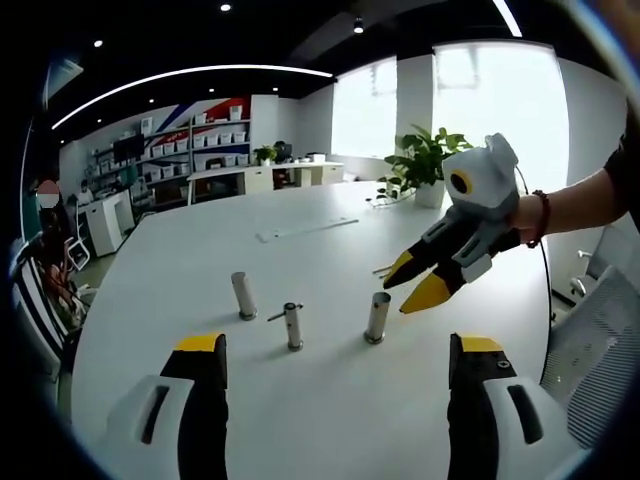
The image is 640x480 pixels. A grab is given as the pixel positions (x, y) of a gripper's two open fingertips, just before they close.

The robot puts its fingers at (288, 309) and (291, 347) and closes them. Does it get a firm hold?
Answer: Yes

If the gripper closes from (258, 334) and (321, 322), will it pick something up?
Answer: Yes

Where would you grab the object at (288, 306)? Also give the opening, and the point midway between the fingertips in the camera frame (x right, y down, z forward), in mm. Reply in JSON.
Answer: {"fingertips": [[258, 332], [320, 322]], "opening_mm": 68, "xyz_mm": [-46, 90, 209]}

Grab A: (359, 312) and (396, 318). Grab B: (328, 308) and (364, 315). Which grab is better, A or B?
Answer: A

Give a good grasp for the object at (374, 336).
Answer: [[367, 306], [389, 328]]

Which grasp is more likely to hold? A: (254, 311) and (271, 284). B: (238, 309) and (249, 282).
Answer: B

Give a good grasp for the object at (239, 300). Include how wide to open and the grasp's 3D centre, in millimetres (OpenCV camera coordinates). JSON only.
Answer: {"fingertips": [[231, 296], [255, 294]], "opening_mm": 34, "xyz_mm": [-117, 67, 251]}

